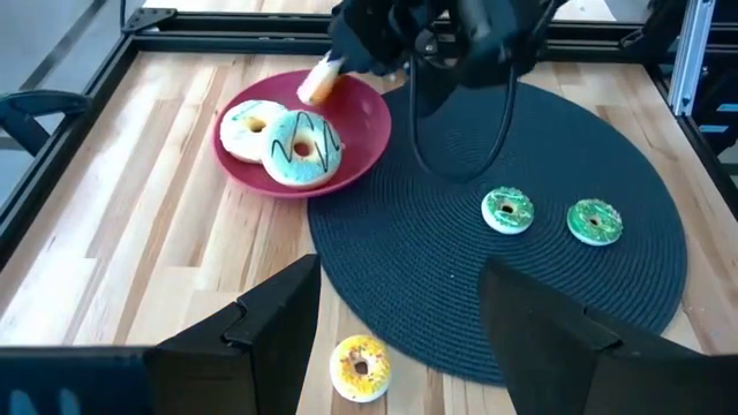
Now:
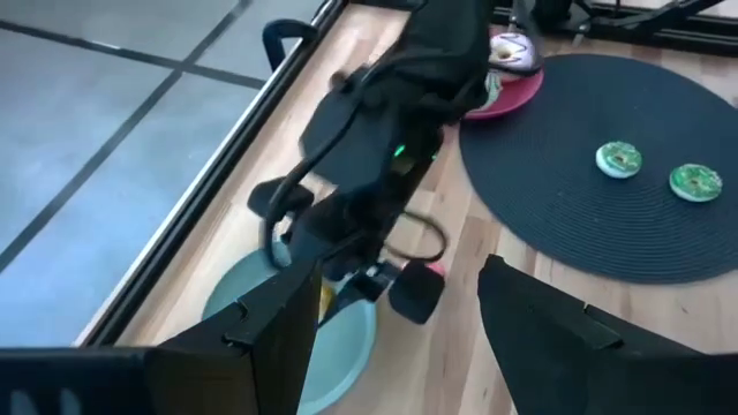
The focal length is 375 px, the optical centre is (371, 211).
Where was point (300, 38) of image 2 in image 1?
[60, 113]
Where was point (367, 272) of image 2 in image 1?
out of view
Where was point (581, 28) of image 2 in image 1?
[428, 49]
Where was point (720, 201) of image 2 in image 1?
[625, 239]
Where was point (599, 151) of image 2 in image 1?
[483, 205]
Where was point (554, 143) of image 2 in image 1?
[428, 202]
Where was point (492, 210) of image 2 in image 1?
[368, 325]
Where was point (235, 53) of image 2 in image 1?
hidden
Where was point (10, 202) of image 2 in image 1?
out of view
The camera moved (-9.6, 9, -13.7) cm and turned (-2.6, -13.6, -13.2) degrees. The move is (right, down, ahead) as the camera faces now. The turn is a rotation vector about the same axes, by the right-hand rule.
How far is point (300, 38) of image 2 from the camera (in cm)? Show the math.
In image 1: (60, 113)
Lens distortion: small
Corrected for the turn = (60, 113) rotated by (2.6, 13.6, 13.2) degrees = (210, 59)
Disparity in x = 210 - 300 = -90 px
Pixels from centre = 210 - 371 = -161 px
Depth = (focal length * move right - pixels from centre * move ahead) / disparity = (375 * (-9.6) - (-161) * (-13.7)) / (-90) = (-3600 - 2205.7) / (-90) = -5805.7 / (-90) = 64.5 cm
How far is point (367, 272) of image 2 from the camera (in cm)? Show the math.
In image 1: out of view, so can't triangulate
Depth by eye ~ 31.6 cm
